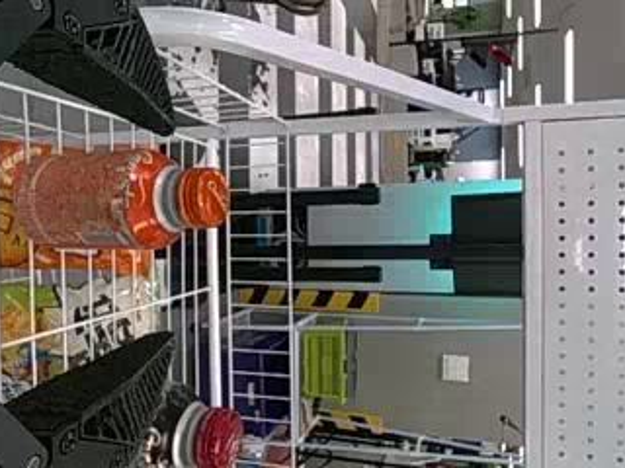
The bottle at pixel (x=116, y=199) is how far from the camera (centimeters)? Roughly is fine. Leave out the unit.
25

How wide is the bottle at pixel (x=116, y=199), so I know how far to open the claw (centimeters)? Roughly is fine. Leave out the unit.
6

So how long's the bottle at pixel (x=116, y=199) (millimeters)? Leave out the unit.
137

